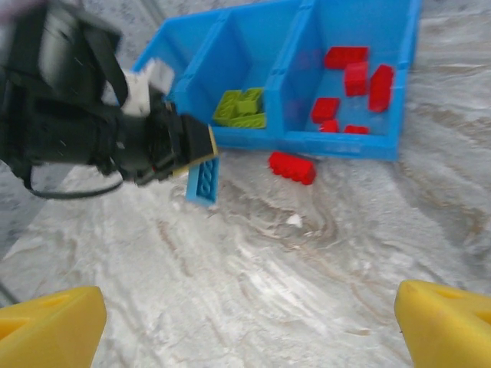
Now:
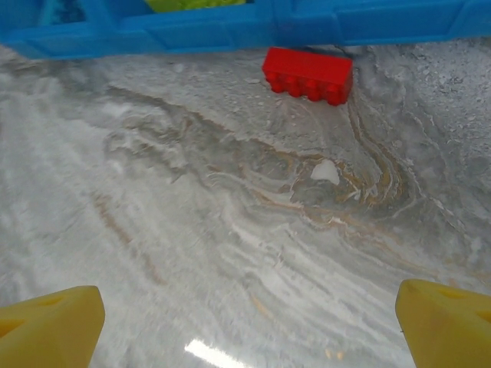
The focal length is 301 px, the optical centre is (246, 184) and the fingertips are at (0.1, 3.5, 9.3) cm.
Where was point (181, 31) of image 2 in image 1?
[228, 137]
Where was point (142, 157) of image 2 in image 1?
[192, 201]
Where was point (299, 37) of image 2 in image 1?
[288, 148]
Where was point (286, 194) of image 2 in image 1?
[271, 230]
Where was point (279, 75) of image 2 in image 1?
[277, 165]
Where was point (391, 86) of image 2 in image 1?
[336, 178]
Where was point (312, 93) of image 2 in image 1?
[294, 177]
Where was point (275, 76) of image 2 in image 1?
[275, 165]
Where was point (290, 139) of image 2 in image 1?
[279, 200]
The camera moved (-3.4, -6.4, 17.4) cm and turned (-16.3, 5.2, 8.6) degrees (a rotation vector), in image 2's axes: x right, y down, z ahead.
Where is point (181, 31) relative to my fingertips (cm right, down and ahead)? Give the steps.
In image 1: (228, 137)
Lens distortion: small, but there's too little parallax to triangulate reliably
Depth ≈ 23.7 cm
Right of the camera ≈ -5.2 cm
Down from the camera ≈ -12.2 cm
From the fingertips = (right, down, depth) - fingertips = (-5.2, -12.2, 23.7) - (0.1, 3.5, 9.3) = (-5.3, -15.7, 14.4) cm
Would closing now pinch that exact spot? no
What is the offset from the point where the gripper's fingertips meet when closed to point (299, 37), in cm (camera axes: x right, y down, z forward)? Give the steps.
In image 1: (288, 148)
Lens distortion: small
Corrected for the turn = (288, 148) rotated by (16.3, -5.2, -8.6) degrees = (250, 52)
Shift in x = 250 - 299 = -49 px
Pixels from centre = 250 - 246 = 4 px
Depth = (focal length · move right - pixels from centre · move ahead) / shift = (301 · (-3.4) - 4 · 17.4) / (-49) = (-1023.4 - 69.6) / (-49) = -1093 / (-49) = 22.3 cm
Right of the camera = (x - centre x) · depth / focal length = (299 - 246) · 22.3 / 301 = 3.9 cm
Down from the camera = (y - centre y) · depth / focal length = (37 - 184) · 22.3 / 301 = -10.9 cm
From the fingertips = (right, down, depth) - fingertips = (3.9, -10.9, 22.3) - (0.1, 3.5, 9.3) = (3.8, -14.4, 13.0) cm
Would closing now pinch that exact spot? no
